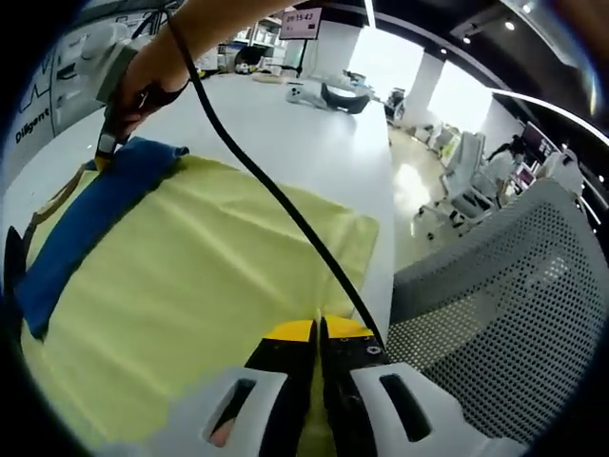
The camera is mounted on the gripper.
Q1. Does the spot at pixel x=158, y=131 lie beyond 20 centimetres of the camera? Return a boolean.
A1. true

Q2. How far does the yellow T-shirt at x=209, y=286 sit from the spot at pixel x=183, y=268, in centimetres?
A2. Roughly 2.6 centimetres.

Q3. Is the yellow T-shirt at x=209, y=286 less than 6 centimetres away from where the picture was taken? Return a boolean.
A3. false

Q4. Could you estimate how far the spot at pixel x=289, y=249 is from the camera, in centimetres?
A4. The camera is 15.8 centimetres from the spot at pixel x=289, y=249.

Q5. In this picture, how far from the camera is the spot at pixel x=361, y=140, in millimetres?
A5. Approximately 403 millimetres.

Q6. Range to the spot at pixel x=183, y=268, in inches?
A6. It's roughly 4.8 inches from the lens.

